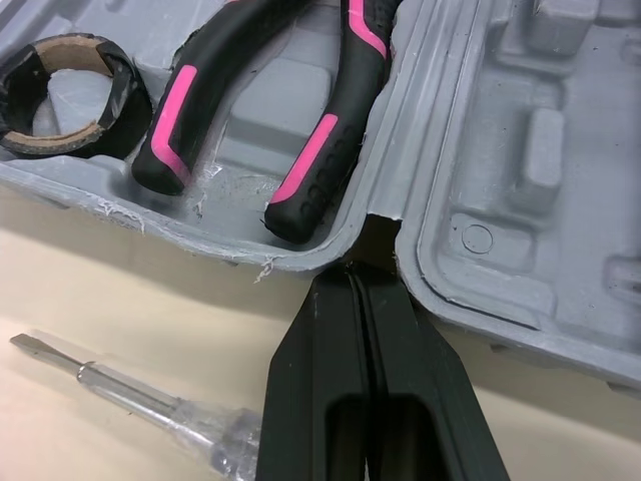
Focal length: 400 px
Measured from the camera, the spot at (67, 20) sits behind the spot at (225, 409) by 1.4 inches.
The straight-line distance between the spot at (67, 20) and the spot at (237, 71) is 2.5 inches.
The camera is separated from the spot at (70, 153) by 4.2 inches.
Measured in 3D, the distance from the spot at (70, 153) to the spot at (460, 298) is 4.1 inches.
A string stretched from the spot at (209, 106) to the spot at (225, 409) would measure 3.2 inches.
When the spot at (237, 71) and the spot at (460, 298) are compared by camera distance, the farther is the spot at (237, 71).
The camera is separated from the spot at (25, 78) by 4.5 inches.
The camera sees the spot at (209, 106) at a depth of 4.4 inches.
